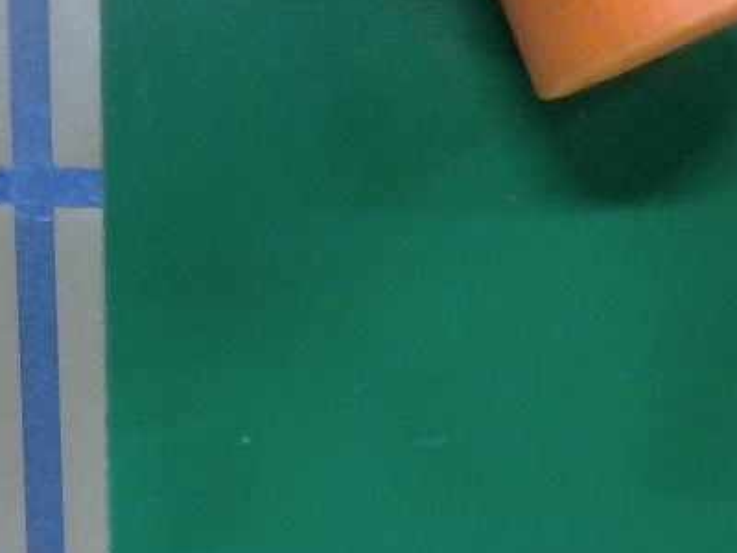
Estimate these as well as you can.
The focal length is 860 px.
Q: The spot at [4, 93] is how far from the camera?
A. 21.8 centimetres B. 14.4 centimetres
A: A
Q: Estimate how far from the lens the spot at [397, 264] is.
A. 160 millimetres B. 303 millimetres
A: A
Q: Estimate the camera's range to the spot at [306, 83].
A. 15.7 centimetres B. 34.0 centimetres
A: A
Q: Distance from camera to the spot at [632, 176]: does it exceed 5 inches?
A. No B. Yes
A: B
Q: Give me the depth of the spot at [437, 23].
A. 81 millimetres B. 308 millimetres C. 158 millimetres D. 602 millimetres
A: C
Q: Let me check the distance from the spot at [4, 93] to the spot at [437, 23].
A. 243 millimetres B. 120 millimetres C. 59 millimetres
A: B
